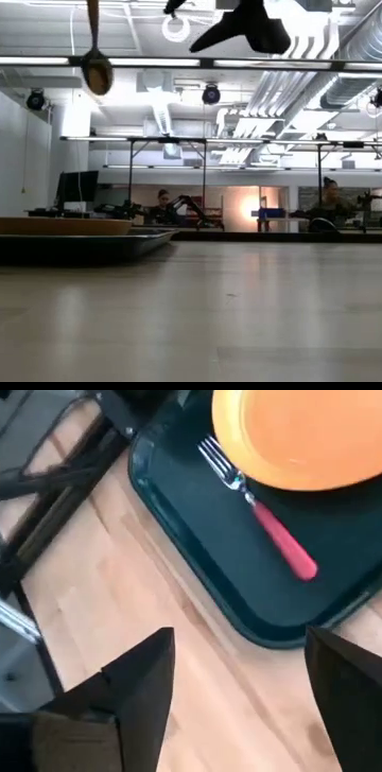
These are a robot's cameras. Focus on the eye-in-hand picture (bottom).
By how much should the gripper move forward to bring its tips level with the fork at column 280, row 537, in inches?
~9.4 inches
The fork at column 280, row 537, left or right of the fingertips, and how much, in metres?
Right by 0.059 metres
